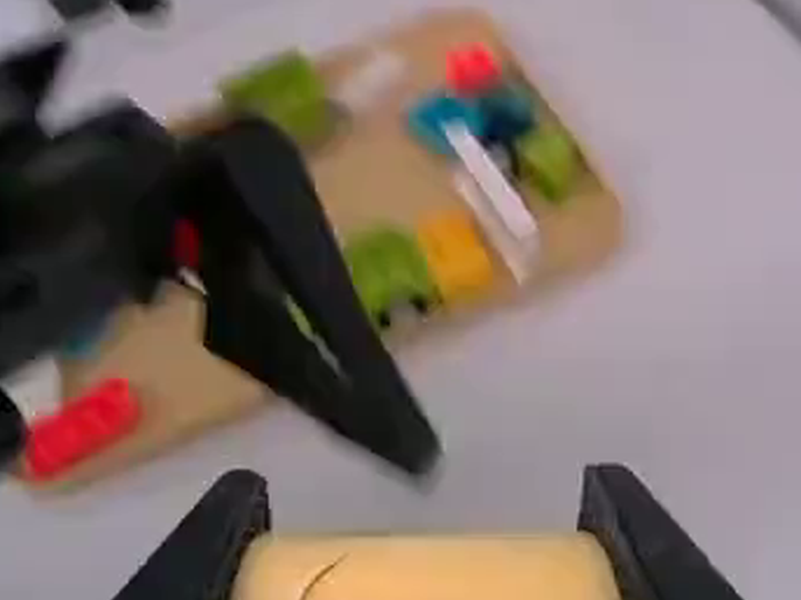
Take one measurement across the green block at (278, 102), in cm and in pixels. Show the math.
Actual span ≈ 6.4 cm
Edge pixels: (259, 63), (299, 142)
Apparent span = √((299 − 259)² + (142 − 63)²) = 89 px
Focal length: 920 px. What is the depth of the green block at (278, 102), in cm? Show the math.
Depth = focal length × actual span / apparent span = 920 × 6.4 / 89 = 66.2 cm
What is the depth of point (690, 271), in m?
0.504
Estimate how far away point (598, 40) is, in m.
0.655
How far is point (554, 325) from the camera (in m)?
0.500
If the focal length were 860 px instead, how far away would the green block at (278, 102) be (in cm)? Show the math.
Depth = focal length × actual span / apparent span = 860 × 6.4 / 89 = 61.8 cm
